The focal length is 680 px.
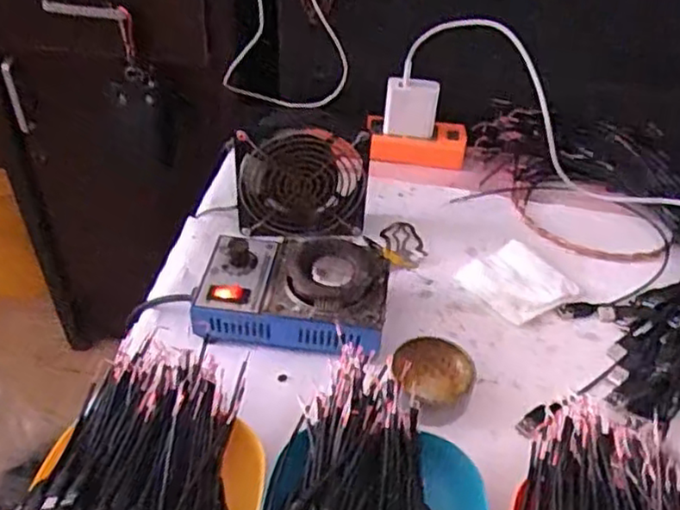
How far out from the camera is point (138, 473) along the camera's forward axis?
0.413 metres

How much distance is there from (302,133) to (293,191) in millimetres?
54

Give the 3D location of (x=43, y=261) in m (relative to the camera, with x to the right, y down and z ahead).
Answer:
(-0.472, 0.010, 1.085)

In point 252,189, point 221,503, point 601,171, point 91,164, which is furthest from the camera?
point 91,164

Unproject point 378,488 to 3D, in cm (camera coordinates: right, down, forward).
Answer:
(2.3, 14.1, 41.2)

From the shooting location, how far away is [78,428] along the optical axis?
1.452 feet

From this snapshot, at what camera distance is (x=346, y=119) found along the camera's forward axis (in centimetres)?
75.5

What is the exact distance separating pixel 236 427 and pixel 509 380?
22.1 cm

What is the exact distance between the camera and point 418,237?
66.4 centimetres

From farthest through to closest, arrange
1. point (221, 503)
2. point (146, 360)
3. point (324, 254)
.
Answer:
point (324, 254) → point (146, 360) → point (221, 503)

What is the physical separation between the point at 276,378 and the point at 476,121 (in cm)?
39.3

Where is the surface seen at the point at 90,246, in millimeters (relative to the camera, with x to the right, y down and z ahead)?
(-387, -13, 1055)

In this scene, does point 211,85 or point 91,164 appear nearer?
point 211,85

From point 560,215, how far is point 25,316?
0.939 meters

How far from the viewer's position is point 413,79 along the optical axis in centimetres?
72.3

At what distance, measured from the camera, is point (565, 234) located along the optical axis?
677 millimetres

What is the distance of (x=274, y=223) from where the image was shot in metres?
0.639

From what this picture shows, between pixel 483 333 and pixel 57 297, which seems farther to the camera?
pixel 57 297

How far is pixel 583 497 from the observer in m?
0.415

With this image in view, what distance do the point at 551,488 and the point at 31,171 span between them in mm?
805

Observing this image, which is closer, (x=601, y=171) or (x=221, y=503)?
(x=221, y=503)

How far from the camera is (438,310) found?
59.2 cm

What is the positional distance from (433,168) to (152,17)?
35.2 cm
